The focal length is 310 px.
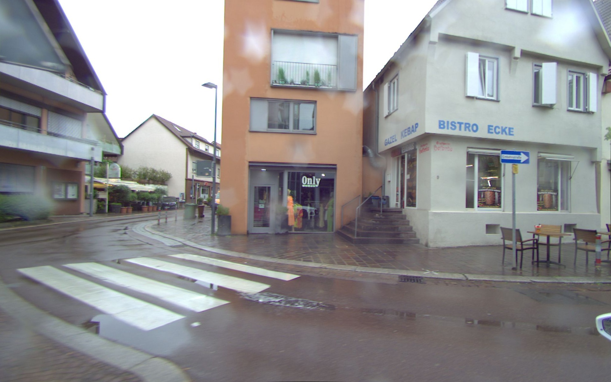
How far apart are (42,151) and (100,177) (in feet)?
26.5

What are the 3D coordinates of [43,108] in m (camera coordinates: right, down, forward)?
(-16.63, -5.13, 19.71)

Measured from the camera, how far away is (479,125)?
10.2m

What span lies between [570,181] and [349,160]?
8165 millimetres

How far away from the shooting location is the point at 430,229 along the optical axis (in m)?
9.88

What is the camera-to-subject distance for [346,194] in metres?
13.5

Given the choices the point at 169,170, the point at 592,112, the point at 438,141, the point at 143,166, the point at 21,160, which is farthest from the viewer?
the point at 169,170

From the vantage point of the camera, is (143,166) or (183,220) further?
(143,166)

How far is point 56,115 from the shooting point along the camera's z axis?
68.1 feet

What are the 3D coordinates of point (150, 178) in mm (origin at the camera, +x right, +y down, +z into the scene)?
(-18027, -1647, 35821)

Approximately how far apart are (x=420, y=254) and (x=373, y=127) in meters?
6.51

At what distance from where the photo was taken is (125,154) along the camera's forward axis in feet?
129

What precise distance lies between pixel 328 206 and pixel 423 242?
4.82 m

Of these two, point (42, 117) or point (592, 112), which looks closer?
point (592, 112)

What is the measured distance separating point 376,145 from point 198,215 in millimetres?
14063

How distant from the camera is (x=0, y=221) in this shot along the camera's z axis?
13959 mm

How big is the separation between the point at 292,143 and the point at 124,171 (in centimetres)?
2703

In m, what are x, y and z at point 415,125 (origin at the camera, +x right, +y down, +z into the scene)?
(3.47, -2.10, 10.08)

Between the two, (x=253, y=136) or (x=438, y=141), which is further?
(x=253, y=136)

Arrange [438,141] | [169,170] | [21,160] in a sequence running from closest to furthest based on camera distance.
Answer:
[438,141] < [21,160] < [169,170]

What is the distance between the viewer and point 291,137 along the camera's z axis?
13.2 metres

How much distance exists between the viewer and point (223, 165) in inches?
510

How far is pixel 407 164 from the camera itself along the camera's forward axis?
1437 centimetres
